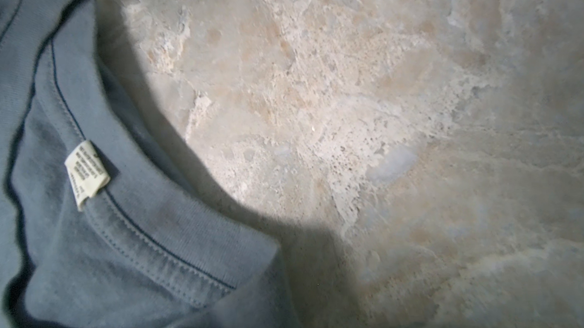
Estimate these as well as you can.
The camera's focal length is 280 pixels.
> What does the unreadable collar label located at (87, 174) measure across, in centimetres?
1.5 cm
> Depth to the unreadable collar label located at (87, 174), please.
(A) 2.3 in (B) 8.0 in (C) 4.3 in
C
